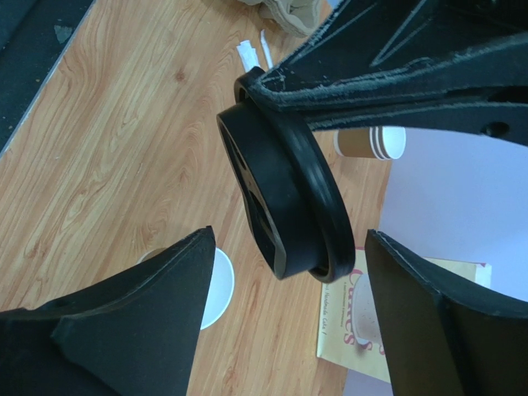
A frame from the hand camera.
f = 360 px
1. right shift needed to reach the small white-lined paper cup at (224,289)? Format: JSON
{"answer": false}
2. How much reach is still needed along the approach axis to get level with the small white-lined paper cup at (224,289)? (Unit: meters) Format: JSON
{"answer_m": 0.089}
